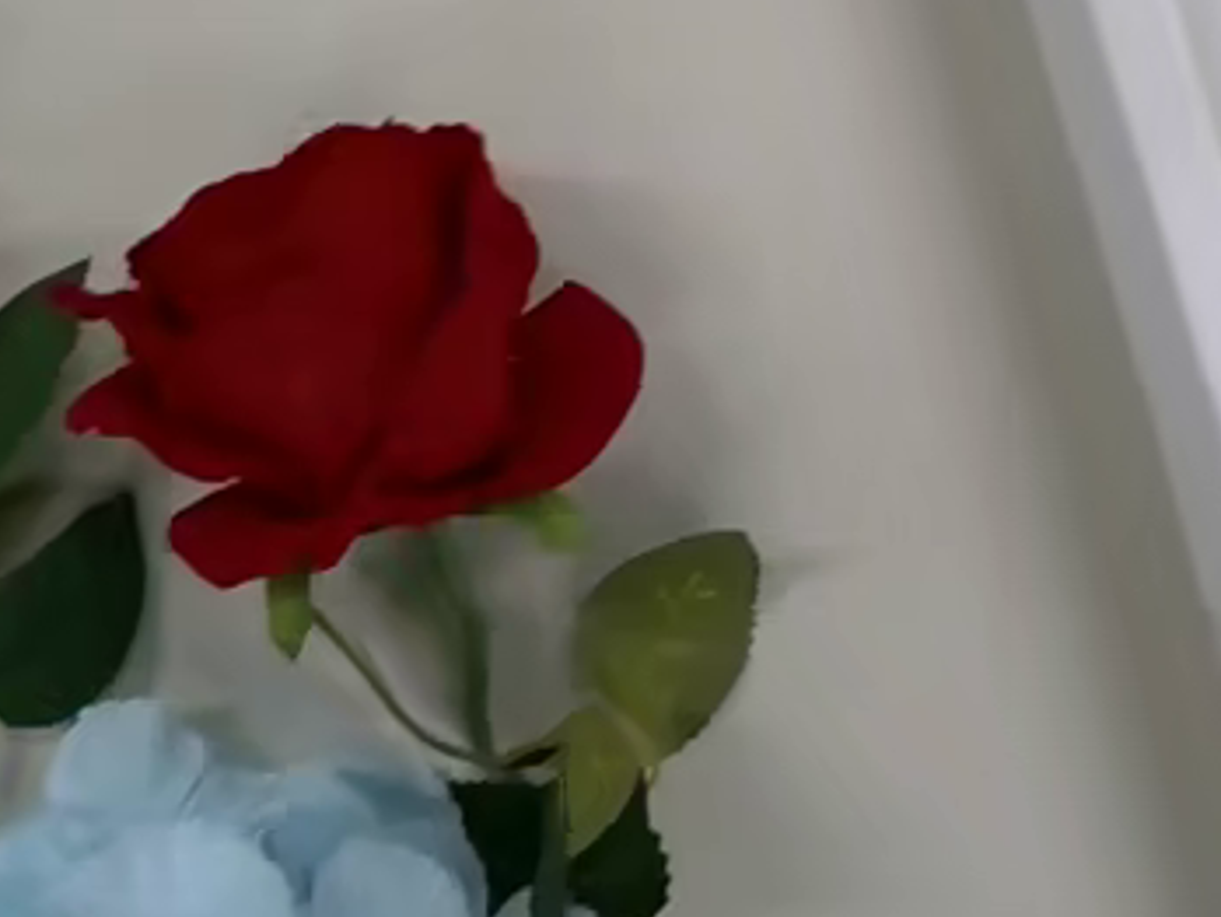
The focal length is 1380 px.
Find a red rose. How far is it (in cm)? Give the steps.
Location: (334, 341)
Endpoints: (204, 192), (460, 512)
Span in the image = √((460 − 204)² + (512 − 192)²) = 410 px
Actual span ≈ 6.7 cm
Distance = focal length × actual span ÷ span in the image = 1380 × 6.7 ÷ 410 = 22.6 cm
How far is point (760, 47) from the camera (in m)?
0.261
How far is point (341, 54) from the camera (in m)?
0.280
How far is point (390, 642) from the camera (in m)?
0.281
